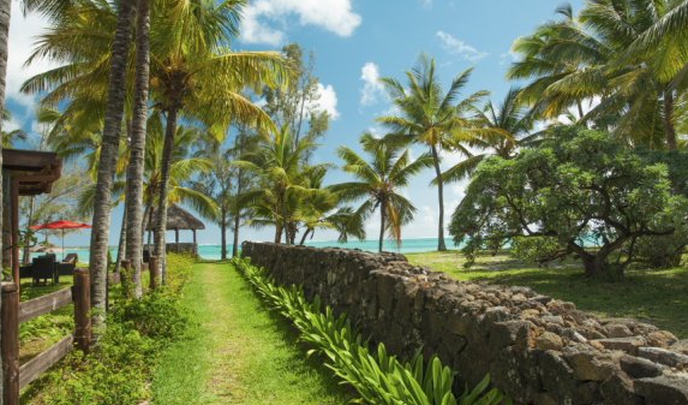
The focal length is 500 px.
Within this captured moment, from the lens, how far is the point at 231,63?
1247cm

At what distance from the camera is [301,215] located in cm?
2635

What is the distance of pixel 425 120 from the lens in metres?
26.7

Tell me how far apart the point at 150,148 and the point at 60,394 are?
1851 cm

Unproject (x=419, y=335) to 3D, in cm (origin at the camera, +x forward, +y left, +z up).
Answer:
(498, -75, -133)

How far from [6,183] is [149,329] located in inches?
122

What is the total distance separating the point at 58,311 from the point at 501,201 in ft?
34.2

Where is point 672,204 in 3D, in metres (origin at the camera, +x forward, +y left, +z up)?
(10.47, -6.74, -0.06)

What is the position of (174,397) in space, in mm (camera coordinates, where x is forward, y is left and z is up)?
(5214, 1788, -2054)

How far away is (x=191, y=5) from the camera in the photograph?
1080cm

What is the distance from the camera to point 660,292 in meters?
10.6

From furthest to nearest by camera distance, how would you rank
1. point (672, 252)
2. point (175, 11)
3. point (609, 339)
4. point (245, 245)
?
point (245, 245) > point (672, 252) > point (175, 11) > point (609, 339)

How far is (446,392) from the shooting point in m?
3.82

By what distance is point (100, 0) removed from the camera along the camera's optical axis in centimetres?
1214

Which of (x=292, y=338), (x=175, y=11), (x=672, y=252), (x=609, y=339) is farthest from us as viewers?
(x=672, y=252)

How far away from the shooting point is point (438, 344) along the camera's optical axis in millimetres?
4577

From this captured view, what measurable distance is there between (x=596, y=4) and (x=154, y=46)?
55.5 feet

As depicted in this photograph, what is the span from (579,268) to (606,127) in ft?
14.4

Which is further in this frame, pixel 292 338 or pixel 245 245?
pixel 245 245

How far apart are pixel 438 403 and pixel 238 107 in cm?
1188

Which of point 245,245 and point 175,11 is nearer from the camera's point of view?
point 175,11

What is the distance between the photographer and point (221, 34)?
42.1ft

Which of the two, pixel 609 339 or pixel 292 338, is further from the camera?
pixel 292 338
